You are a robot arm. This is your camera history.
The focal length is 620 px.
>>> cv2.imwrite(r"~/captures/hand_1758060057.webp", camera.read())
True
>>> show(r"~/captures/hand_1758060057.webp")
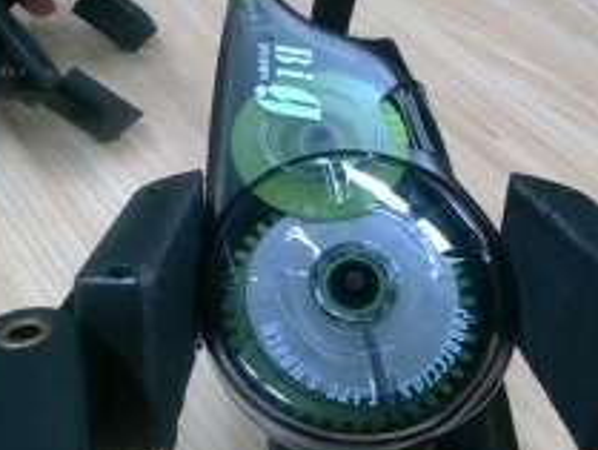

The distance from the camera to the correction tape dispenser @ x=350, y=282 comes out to nine centimetres.
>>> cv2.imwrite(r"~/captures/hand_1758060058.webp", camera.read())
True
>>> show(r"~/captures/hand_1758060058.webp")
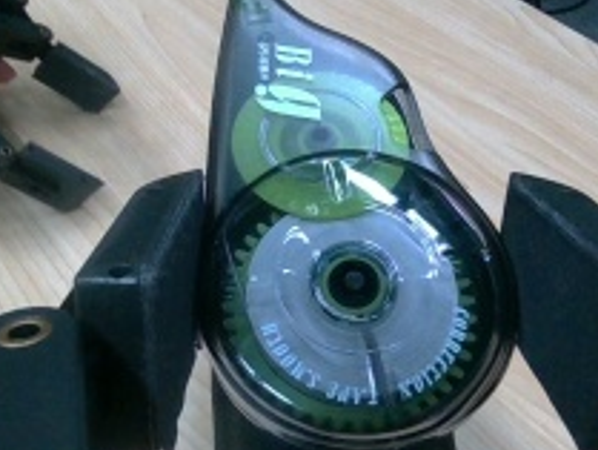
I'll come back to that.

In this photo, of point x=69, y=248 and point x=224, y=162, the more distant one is point x=69, y=248.
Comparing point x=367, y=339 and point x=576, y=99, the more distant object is point x=576, y=99.
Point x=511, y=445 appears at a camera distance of twenty-five centimetres.
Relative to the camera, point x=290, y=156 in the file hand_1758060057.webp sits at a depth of ten centimetres.
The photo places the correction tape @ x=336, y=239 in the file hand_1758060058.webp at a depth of nine centimetres.
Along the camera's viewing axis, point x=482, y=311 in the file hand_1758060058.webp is nine centimetres out.
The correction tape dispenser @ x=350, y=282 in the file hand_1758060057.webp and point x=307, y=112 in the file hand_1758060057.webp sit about three centimetres from each other.
